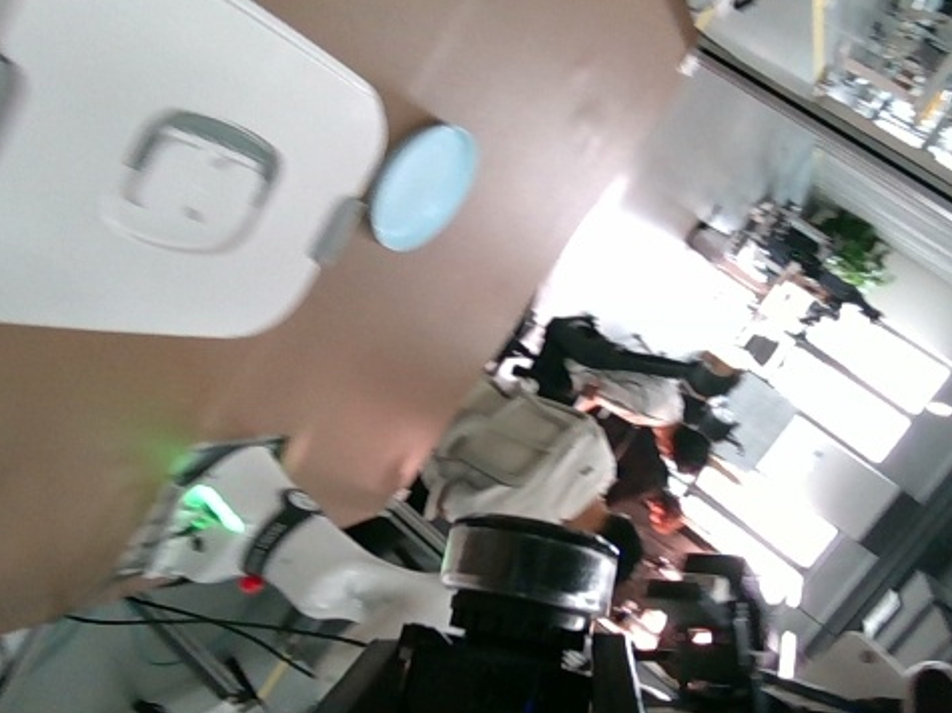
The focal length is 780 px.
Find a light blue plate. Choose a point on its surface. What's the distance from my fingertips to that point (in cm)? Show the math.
Where the fingertips would meet: pixel (494, 676), depth ≈ 16.4 cm
Light blue plate: pixel (427, 175), depth ≈ 100.2 cm
Ahead = object depth - fingertip depth = 100.2 - 16.4 = 83.8 cm
Right of the fingertips ≈ -13.9 cm
Down from the fingertips ≈ -33.1 cm
Distance = √(ahead² + right² + down²) = √(83.8² + (-13.9)² + (-33.1)²) = 91.2 cm
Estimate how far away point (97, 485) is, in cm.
86.8
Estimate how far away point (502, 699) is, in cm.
14.0
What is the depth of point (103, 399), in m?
0.79
